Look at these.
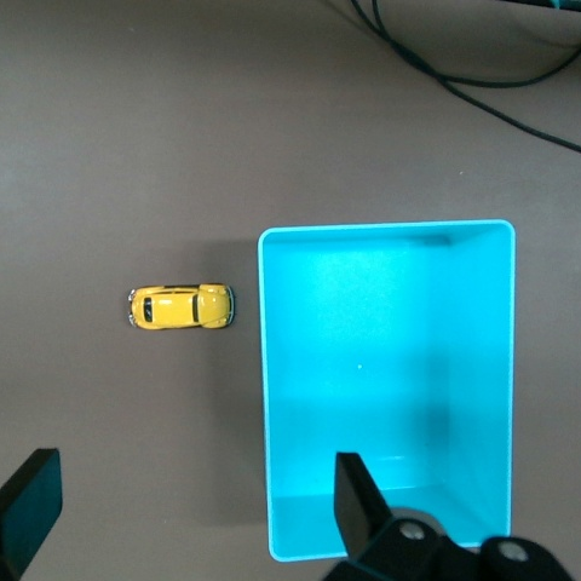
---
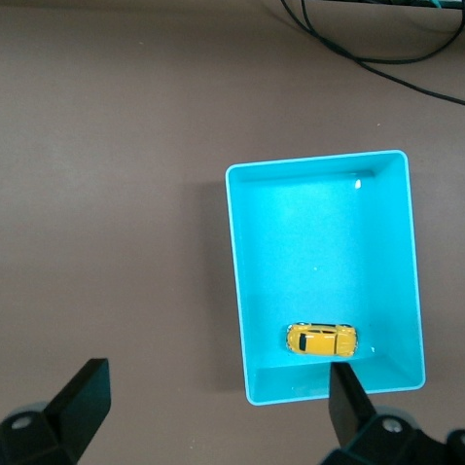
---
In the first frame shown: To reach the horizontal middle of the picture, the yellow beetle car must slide right.
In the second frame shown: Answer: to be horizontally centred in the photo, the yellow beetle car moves left.
